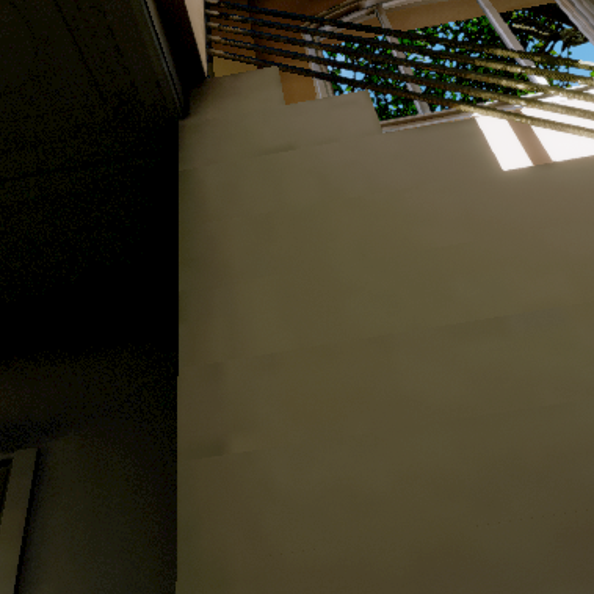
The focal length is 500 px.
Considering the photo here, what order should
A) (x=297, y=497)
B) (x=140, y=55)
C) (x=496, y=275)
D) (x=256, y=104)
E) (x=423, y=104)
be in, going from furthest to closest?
(x=423, y=104) → (x=256, y=104) → (x=140, y=55) → (x=496, y=275) → (x=297, y=497)

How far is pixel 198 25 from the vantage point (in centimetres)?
173

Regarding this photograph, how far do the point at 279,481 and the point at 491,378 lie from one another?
18.9 inches

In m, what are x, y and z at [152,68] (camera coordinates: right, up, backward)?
(-0.43, 0.69, -1.46)

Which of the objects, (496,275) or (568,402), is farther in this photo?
(496,275)

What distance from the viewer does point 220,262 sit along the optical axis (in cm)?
129

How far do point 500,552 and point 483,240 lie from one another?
683 mm

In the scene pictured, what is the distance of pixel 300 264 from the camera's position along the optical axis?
126cm

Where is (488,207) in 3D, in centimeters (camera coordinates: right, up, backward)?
(49, 23, -130)

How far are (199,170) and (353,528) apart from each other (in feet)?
3.45

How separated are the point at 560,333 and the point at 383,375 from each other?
39 cm

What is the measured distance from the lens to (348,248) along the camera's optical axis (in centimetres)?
127

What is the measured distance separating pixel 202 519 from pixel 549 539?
62 centimetres

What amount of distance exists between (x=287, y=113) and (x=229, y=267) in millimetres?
610

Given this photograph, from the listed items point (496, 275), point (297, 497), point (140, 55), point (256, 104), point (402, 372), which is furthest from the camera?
point (256, 104)

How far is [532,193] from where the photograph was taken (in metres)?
1.31

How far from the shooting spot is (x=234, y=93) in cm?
167

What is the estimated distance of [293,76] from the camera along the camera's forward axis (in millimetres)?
3337

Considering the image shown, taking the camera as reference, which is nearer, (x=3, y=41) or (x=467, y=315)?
(x=467, y=315)

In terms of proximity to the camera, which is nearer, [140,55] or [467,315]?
[467,315]

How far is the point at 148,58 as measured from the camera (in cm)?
144

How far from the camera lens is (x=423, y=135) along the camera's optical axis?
1.46m

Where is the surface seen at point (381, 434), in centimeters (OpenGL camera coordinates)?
(17, -27, -102)
